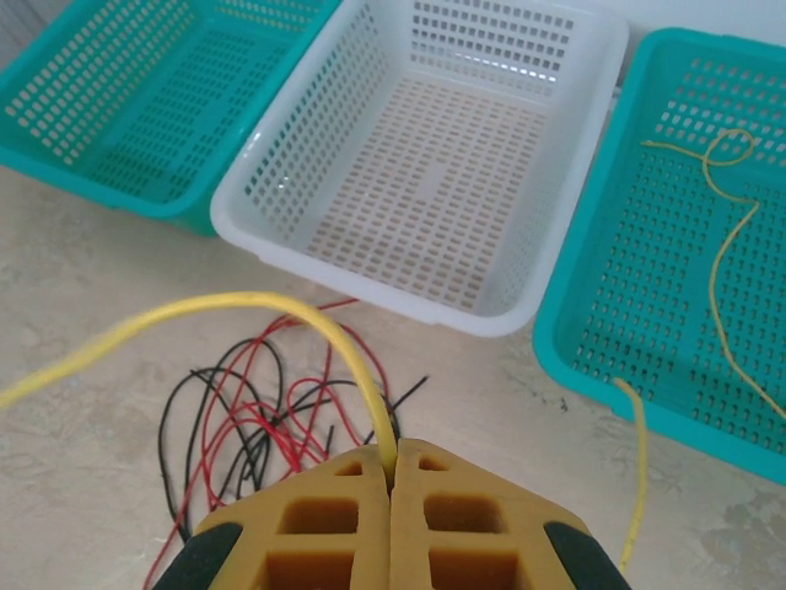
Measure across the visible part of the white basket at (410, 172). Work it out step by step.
Real size ≈ 26.6 cm
Opposite edges: (285, 85), (579, 190)
Size in the image = √((579 − 285)² + (190 − 85)²) = 312 px
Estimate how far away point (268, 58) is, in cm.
58.7
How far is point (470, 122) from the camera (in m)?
0.524
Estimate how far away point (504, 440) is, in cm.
39.6
